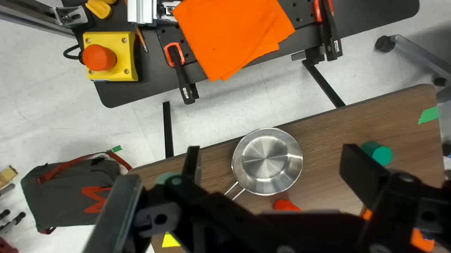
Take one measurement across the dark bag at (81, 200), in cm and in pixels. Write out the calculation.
Actual size: about 28.1 cm
Edge pixels: (72, 160), (87, 224)
Size in the image = sqrt((87 - 72)^2 + (224 - 160)^2) = 66 px
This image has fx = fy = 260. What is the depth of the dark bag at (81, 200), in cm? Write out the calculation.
Distance = focal length * actual size / size in the image = 260 * 28.1 / 66 = 110.7 cm
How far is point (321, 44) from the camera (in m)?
0.50
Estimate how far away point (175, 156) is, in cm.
51.7
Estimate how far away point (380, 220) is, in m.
0.08
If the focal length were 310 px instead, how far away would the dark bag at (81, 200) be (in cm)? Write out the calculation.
Distance = focal length * actual size / size in the image = 310 * 28.1 / 66 = 132.0 cm
